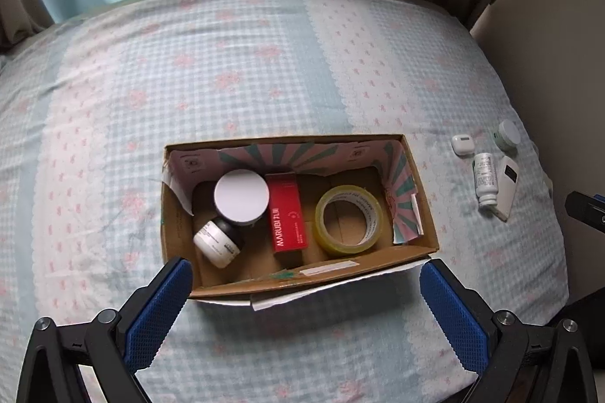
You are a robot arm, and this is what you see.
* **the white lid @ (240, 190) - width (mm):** 72
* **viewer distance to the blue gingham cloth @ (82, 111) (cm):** 37.6
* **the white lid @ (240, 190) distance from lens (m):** 0.344
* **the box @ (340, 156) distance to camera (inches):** 15.2
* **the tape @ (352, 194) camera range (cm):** 39.8
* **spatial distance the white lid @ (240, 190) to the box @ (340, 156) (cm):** 14.8
